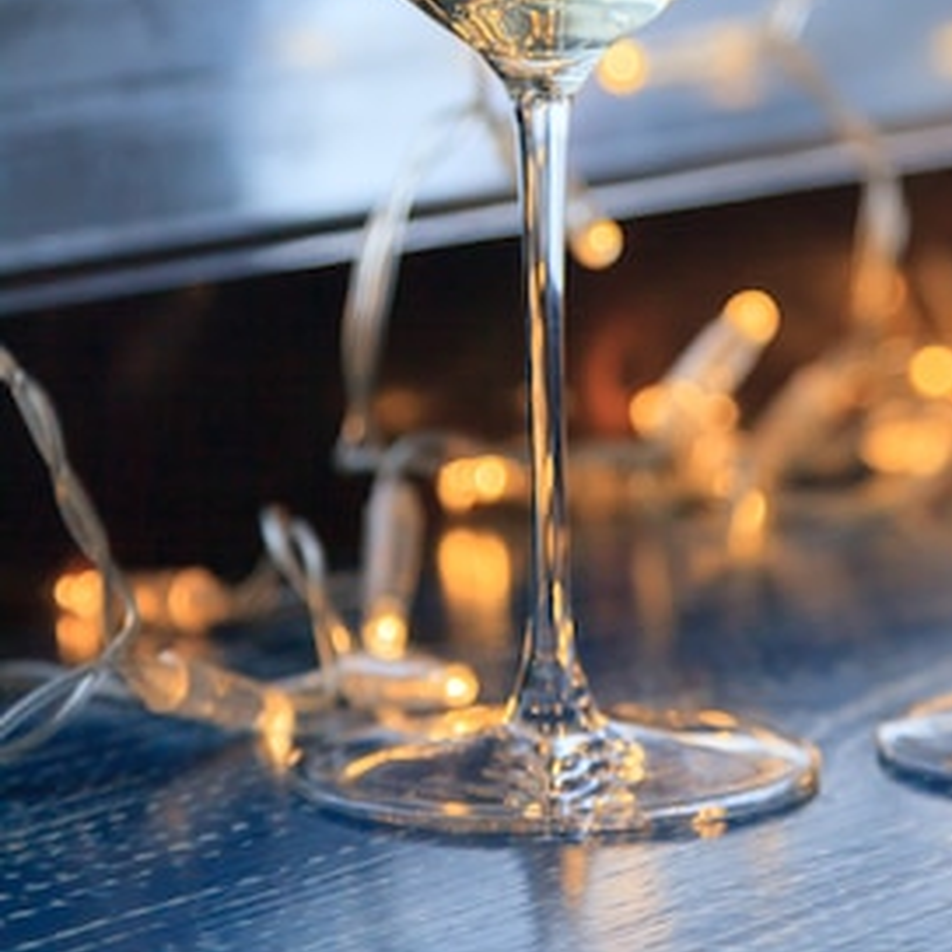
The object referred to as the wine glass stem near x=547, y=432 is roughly 3.9 in long.
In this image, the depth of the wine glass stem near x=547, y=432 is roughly 34.3 in.
